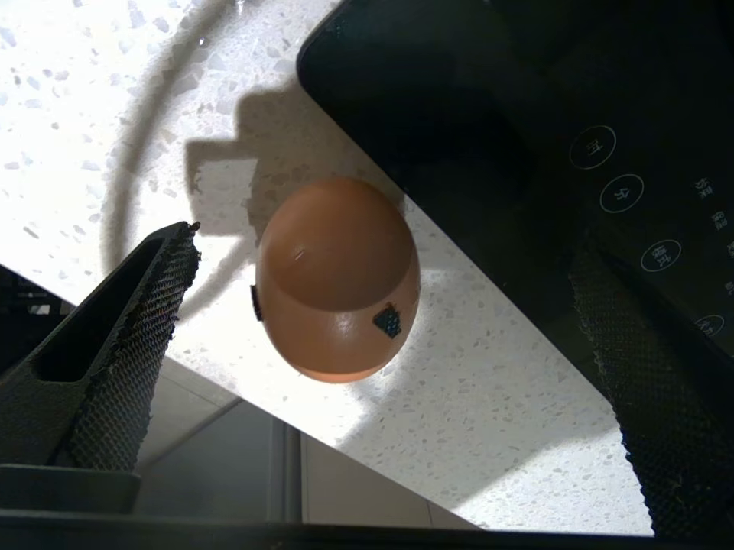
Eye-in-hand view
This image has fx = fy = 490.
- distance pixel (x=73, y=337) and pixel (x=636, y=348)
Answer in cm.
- Roughly 10.2 cm.
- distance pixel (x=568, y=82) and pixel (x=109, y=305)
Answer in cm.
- Roughly 11.1 cm.
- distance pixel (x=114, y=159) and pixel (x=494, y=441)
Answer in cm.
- Roughly 19.3 cm.
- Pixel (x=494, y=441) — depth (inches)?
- Roughly 9.0 in.
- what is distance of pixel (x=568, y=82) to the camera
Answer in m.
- Roughly 0.118 m.
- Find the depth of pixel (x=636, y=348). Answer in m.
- Roughly 0.096 m.
